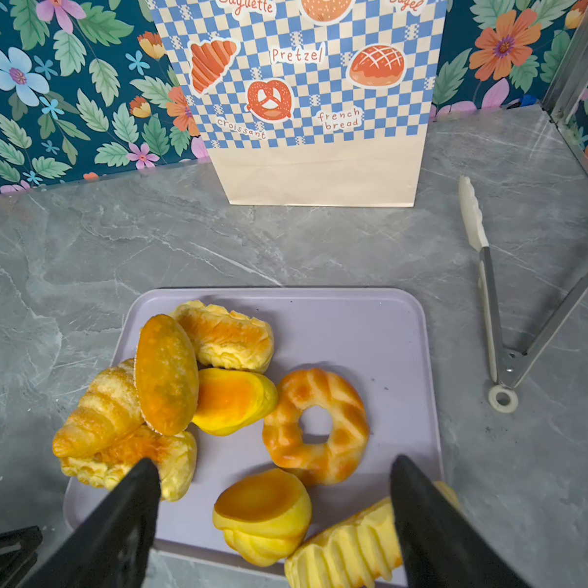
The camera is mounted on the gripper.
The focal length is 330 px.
Q: Seen from behind a backlit sign showing this photo, does the croissant-like pastry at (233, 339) appear to the left or right of the croissant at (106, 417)? Answer in JSON.
A: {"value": "left"}
Q: Suppose the image were accidentally flipped top-to-bottom. On which side of centre would the croissant then be, left or right? Answer in JSON.
A: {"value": "left"}
